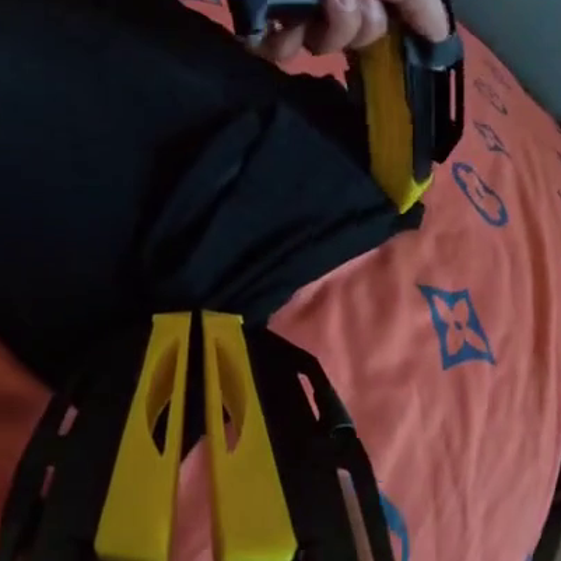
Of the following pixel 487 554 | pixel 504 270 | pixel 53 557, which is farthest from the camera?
pixel 504 270

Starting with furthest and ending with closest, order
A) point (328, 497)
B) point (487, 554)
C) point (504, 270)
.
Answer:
point (504, 270) → point (487, 554) → point (328, 497)

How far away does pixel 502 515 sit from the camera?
0.22 metres

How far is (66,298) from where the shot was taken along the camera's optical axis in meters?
0.15

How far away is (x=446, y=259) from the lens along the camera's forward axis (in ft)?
0.98

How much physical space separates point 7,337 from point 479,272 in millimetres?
334

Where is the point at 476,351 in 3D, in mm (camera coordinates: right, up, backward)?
(142, -47, -266)

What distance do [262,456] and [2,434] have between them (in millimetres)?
114

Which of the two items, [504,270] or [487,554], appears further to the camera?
[504,270]

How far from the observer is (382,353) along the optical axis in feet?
0.74

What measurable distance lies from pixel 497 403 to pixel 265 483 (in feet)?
0.82

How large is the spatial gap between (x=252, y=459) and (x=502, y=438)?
24.8 centimetres

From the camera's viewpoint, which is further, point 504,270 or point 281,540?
point 504,270

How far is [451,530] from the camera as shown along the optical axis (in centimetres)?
19.4

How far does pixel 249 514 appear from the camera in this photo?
6.1 cm

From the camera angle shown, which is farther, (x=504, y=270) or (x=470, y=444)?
(x=504, y=270)

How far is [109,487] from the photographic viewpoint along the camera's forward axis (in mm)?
60

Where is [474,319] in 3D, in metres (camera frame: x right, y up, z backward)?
(0.147, -0.026, -0.282)

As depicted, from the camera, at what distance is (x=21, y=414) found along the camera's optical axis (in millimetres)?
124

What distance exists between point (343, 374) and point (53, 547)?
0.17 m

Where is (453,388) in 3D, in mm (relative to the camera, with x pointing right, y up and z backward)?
(114, -65, -240)

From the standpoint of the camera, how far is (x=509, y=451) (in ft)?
0.80

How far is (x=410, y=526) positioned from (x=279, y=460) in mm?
163
